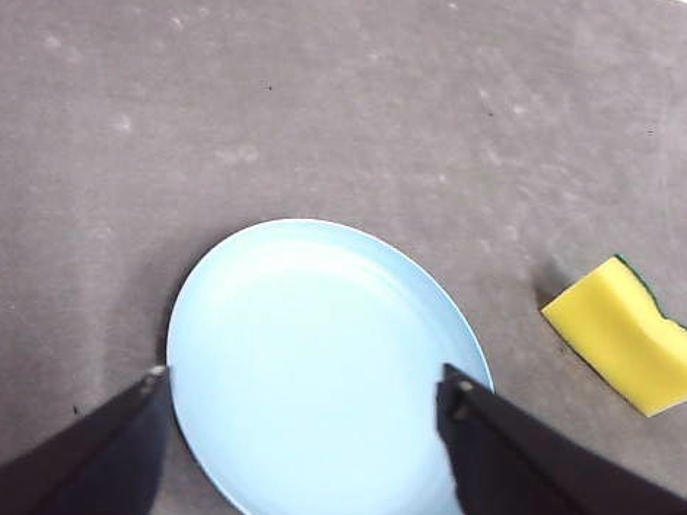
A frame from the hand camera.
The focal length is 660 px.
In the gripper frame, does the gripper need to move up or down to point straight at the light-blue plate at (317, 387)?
down

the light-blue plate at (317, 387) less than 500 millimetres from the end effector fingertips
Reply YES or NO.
YES

